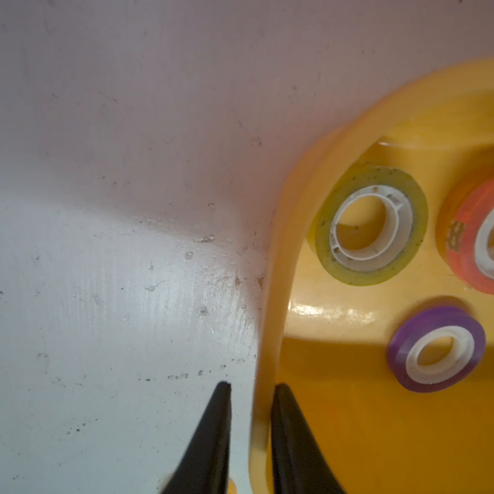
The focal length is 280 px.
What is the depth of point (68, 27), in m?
0.102
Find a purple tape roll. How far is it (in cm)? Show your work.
Location: (439, 321)
Opposite edges: (393, 372), (479, 324)
Size in the image = sqrt((479 - 393)**2 + (372 - 324)**2) = 98 px
True size ~ 5.4 cm
Distance = focal length * true size / size in the image = 280 * 5.4 / 98 = 15.4 cm
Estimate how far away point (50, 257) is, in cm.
13.1
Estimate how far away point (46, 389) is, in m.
0.157
